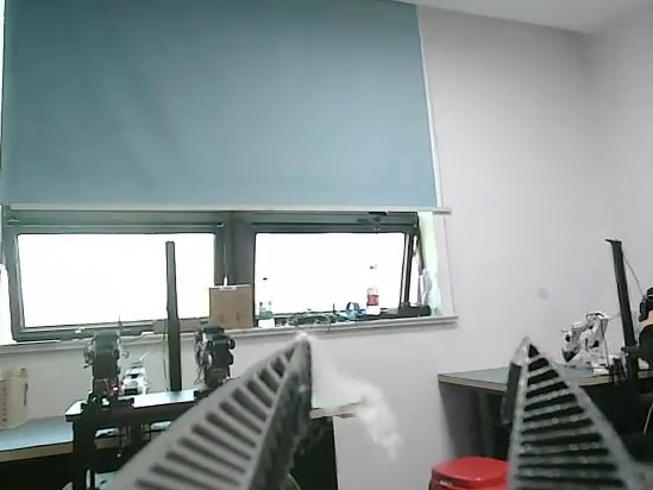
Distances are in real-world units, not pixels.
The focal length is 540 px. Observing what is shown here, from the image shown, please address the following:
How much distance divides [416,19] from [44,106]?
4.399ft

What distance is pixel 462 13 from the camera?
2.143 m

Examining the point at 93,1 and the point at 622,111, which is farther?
the point at 622,111

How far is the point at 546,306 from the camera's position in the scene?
2076 millimetres

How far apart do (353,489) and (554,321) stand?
3.213 feet

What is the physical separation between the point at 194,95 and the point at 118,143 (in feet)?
0.935

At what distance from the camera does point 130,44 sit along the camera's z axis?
66.59 inches

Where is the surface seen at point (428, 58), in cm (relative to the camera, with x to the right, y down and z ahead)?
(39.2, -71.3, 206.1)

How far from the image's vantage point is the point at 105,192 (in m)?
1.614

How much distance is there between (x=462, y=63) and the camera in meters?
2.105

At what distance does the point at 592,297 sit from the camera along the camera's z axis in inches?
84.55

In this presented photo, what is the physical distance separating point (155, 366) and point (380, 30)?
1.407 metres

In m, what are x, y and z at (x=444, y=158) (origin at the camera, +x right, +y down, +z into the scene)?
(0.441, -0.323, 2.015)

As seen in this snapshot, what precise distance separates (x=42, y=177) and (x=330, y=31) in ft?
3.514

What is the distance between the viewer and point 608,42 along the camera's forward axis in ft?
7.639

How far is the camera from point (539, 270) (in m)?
2.087

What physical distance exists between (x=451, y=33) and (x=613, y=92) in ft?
2.532

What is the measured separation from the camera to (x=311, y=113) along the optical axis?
186.3 centimetres

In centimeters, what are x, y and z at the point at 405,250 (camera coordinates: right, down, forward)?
(30.9, 2.1, 211.9)

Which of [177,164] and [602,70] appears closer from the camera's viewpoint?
[177,164]
